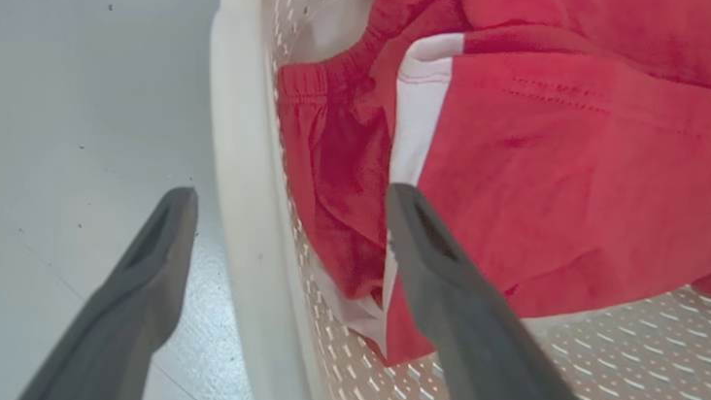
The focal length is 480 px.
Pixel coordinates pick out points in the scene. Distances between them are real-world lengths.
The point at (x=329, y=237) and the point at (x=617, y=2) are 149mm apart.
The point at (x=479, y=31) appears at a camera distance of 173mm.
From the camera's viewpoint, the farther of the point at (x=582, y=316) and the point at (x=400, y=78) is the point at (x=582, y=316).
The point at (x=169, y=168) has a depth from the camera of 215mm.
The estimated depth of the point at (x=603, y=8) from the camera is 186mm.
From the lens, the point at (x=617, y=2) is about 187mm away.
Measured from the camera, the point at (x=329, y=237) is 210mm away.
